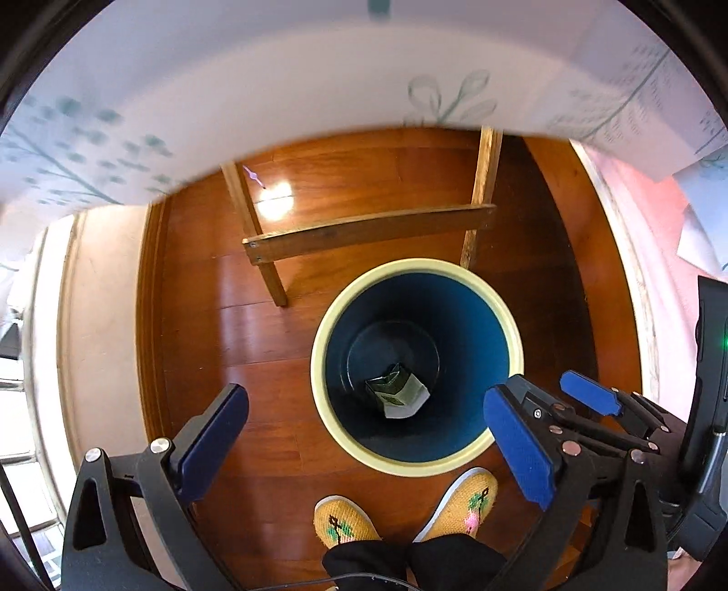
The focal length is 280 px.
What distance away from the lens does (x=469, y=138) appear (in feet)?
2.109

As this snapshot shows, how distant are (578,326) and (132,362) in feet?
3.319

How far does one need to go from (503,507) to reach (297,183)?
896 mm

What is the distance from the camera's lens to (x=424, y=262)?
0.985 feet

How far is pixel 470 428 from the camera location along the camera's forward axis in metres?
0.311

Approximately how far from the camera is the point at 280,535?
44.8 centimetres

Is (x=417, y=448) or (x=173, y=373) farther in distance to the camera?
(x=173, y=373)

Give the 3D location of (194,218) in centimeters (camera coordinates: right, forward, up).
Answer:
(-41.1, 57.0, 21.7)

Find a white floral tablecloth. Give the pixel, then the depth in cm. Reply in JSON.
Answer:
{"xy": [273, 91], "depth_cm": 5.5}

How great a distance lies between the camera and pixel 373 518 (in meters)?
0.464

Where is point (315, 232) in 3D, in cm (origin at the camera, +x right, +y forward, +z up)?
(-6.9, 39.5, 11.0)

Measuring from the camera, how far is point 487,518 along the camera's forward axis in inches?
18.14

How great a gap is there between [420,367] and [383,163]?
47.2cm

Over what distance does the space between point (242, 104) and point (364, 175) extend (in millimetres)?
599

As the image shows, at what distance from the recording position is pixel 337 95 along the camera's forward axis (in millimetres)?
64

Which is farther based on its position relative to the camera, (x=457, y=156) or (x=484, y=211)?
(x=457, y=156)

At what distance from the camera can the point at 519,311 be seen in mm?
547

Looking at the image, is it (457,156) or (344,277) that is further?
(457,156)
